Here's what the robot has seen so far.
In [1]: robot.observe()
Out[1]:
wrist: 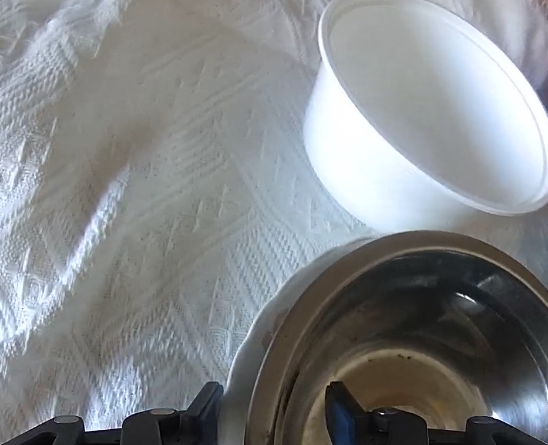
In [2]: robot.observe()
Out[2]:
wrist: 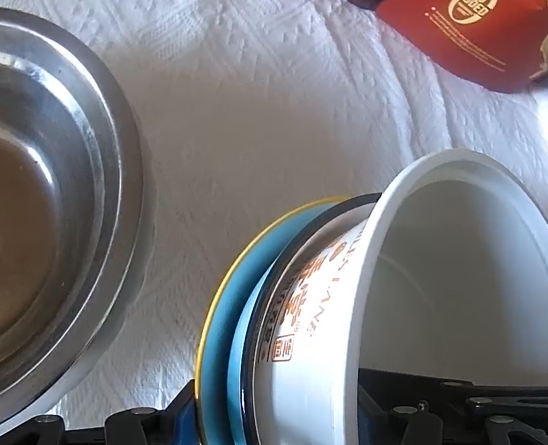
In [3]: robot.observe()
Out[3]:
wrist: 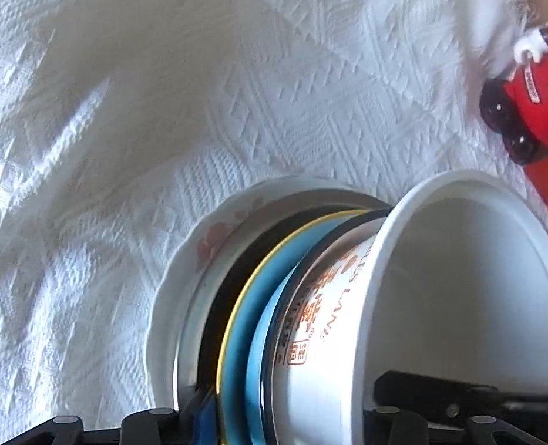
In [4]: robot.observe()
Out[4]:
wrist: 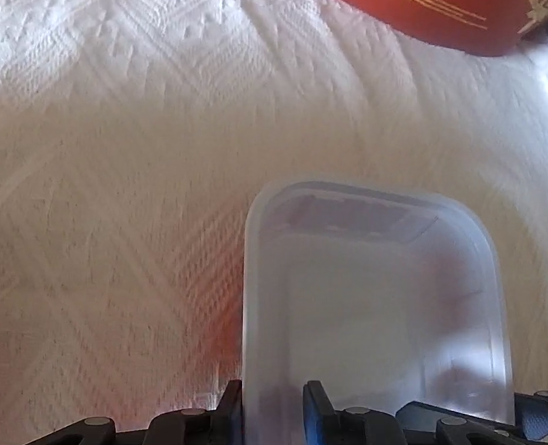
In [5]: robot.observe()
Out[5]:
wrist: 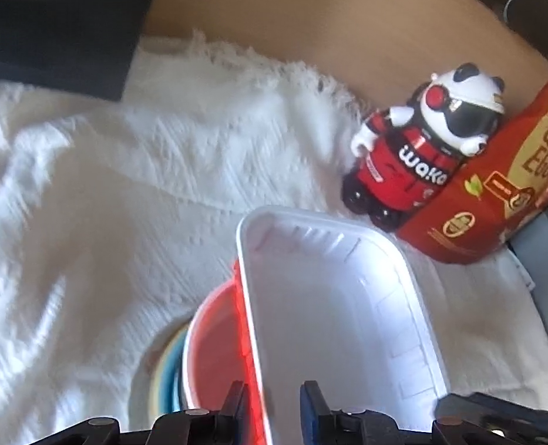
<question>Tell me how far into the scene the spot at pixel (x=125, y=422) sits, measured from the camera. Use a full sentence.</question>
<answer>In this image, the depth of the spot at pixel (x=125, y=422) is roughly 0.279 metres.</answer>
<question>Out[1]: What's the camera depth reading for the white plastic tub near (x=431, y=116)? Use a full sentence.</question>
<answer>The white plastic tub near (x=431, y=116) lies at roughly 0.254 metres from the camera.</answer>
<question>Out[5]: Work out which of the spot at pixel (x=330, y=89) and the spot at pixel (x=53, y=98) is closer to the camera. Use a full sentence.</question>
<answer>Of the spot at pixel (x=330, y=89) and the spot at pixel (x=53, y=98), the lower depth value goes to the spot at pixel (x=53, y=98).</answer>
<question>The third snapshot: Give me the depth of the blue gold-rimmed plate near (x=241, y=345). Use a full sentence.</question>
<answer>Measured from the camera, the blue gold-rimmed plate near (x=241, y=345) is 0.123 metres away.</answer>
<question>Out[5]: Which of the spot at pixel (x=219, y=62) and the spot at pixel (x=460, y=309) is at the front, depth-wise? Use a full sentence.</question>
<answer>For the spot at pixel (x=219, y=62) versus the spot at pixel (x=460, y=309), closer to the camera is the spot at pixel (x=219, y=62).</answer>
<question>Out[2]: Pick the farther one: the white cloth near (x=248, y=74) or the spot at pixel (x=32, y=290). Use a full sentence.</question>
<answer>Between the white cloth near (x=248, y=74) and the spot at pixel (x=32, y=290), the object deeper in the scene is the white cloth near (x=248, y=74).</answer>
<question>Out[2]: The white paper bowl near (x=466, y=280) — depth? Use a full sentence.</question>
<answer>The white paper bowl near (x=466, y=280) sits 0.174 metres from the camera.</answer>
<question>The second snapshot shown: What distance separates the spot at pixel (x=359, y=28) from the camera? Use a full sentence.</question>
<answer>In camera coordinates, the spot at pixel (x=359, y=28) has a depth of 0.332 metres.</answer>
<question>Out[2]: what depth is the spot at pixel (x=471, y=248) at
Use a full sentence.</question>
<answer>The image puts the spot at pixel (x=471, y=248) at a depth of 0.166 metres.</answer>
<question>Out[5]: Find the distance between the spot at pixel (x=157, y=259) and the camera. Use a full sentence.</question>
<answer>The spot at pixel (x=157, y=259) is at a depth of 0.384 metres.</answer>
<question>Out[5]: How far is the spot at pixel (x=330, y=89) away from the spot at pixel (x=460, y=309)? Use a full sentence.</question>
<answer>The straight-line distance between the spot at pixel (x=330, y=89) and the spot at pixel (x=460, y=309) is 0.332 metres.</answer>
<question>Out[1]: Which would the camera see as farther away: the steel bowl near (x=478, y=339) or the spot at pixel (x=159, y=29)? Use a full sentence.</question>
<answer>Given the steel bowl near (x=478, y=339) and the spot at pixel (x=159, y=29), the farther one from the lens is the spot at pixel (x=159, y=29).</answer>
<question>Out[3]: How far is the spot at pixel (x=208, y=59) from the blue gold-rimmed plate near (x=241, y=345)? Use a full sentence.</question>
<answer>As the crow flies, the spot at pixel (x=208, y=59) to the blue gold-rimmed plate near (x=241, y=345) is 0.194 metres.</answer>
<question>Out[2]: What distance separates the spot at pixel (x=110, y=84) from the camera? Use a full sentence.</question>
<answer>In camera coordinates, the spot at pixel (x=110, y=84) has a depth of 0.157 metres.</answer>
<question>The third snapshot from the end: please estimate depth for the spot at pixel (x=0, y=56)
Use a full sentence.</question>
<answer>Seen from the camera, the spot at pixel (x=0, y=56) lies at a depth of 0.162 metres.</answer>
